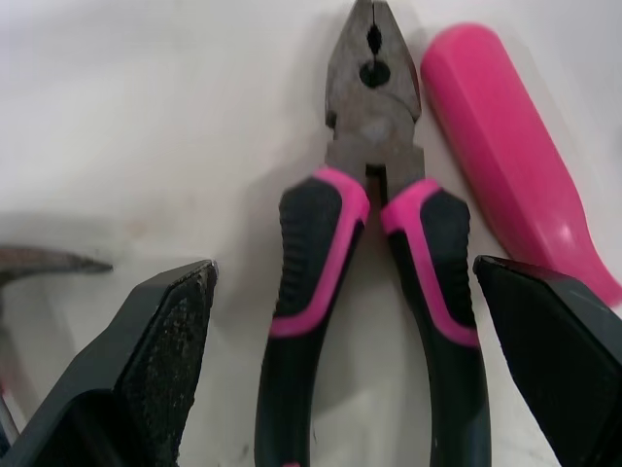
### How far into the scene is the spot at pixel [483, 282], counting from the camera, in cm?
10.1 centimeters

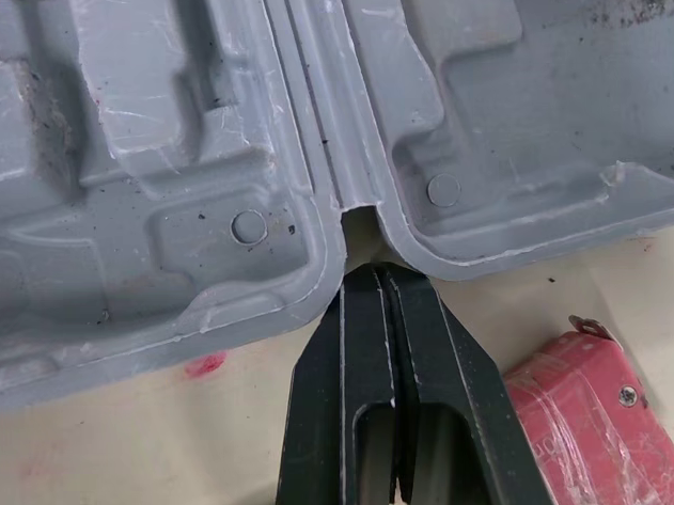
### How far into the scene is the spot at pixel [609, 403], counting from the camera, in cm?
9.9 centimeters

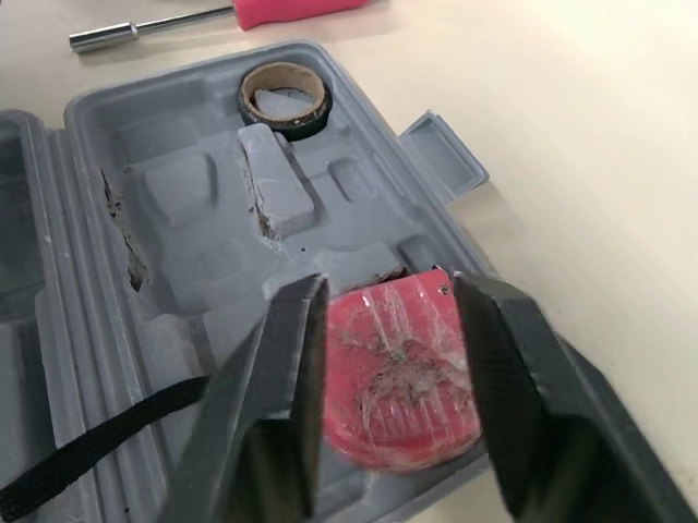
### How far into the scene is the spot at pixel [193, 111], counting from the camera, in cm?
20.2 centimeters

